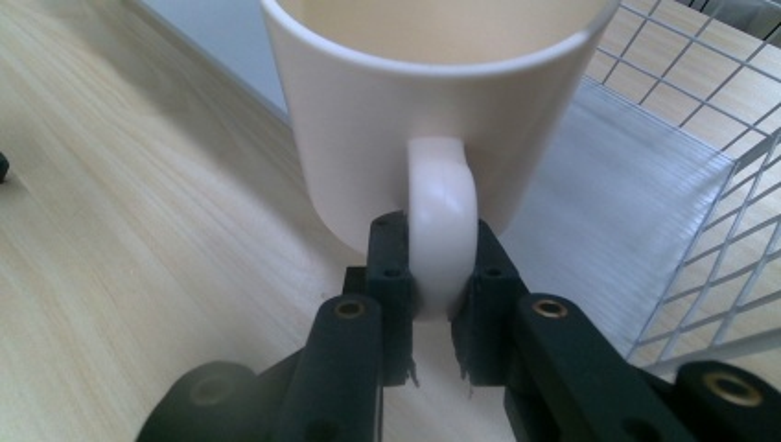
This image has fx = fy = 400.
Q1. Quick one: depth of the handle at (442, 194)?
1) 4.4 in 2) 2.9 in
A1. 2)

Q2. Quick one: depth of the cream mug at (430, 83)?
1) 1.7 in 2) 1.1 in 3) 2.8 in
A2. 3)

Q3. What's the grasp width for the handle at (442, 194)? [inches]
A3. 0.5 in

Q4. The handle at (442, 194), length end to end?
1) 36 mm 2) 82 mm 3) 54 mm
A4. 1)

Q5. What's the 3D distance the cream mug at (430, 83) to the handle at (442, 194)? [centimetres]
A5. 2.0 cm

